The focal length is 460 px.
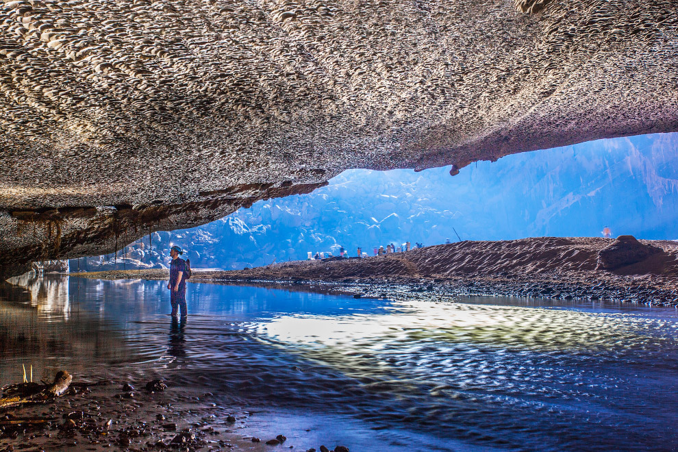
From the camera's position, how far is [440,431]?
4.50 meters

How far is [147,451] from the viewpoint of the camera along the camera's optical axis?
12.6 ft

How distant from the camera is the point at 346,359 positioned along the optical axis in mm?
7762

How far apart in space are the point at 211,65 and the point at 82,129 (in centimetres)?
279

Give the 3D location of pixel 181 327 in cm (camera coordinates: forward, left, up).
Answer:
(1148, 392, -251)

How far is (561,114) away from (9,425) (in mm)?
9646

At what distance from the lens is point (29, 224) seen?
43.4 feet

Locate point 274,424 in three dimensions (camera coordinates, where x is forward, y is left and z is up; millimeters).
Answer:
(4625, 647, -1989)

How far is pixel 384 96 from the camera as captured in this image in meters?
7.60

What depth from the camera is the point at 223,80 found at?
6.43 m

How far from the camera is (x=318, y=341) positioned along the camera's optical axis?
9.55 metres

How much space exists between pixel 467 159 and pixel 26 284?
125 feet

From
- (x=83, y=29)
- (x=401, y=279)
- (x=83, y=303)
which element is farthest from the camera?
(x=401, y=279)

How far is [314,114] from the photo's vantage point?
814cm

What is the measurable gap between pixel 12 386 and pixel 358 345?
560cm

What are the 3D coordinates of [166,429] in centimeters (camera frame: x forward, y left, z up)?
(434, 162, -191)

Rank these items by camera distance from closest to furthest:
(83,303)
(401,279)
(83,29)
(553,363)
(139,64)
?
(83,29) → (139,64) → (553,363) → (83,303) → (401,279)

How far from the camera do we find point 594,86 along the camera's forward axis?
7629 mm

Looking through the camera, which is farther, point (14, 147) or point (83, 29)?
point (14, 147)

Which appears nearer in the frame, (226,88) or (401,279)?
(226,88)

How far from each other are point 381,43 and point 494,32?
1453 millimetres

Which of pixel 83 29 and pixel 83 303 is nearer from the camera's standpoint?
pixel 83 29

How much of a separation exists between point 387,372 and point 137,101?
5.37 metres
